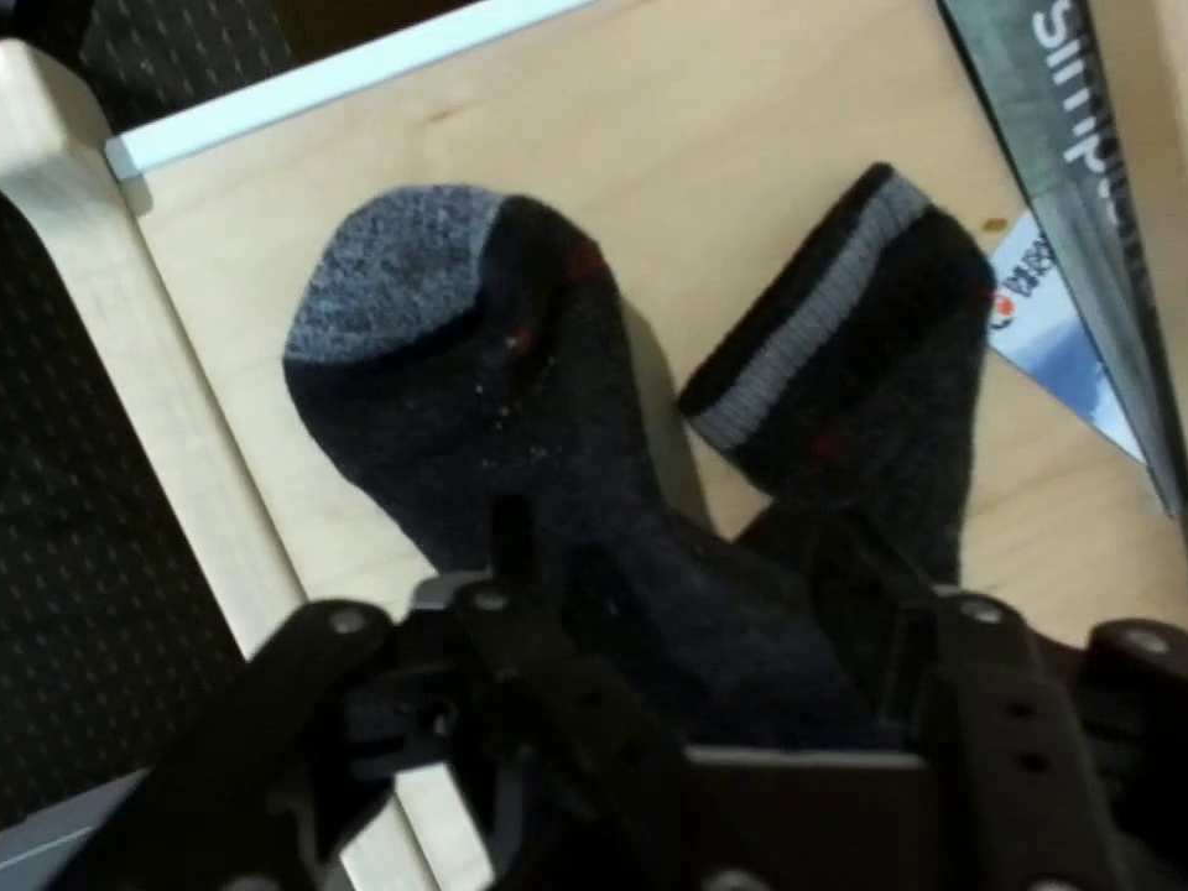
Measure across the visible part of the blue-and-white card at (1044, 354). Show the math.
Actual size ≈ 2.0 cm
Endpoints: (1016, 367), (1088, 335)
Size in pixels = √((1088 - 1016)² + (367 - 335)²) = 79 px
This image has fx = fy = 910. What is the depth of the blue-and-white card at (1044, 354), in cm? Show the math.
Distance = focal length · actual size / size in pixels = 910 · 2.0 / 79 = 23.0 cm
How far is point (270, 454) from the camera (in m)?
0.213
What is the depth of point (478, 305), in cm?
19.9
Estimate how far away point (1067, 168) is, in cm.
22.3
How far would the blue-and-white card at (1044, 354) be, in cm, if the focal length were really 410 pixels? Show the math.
Distance = focal length · actual size / size in pixels = 410 · 2.0 / 79 = 10.4 cm
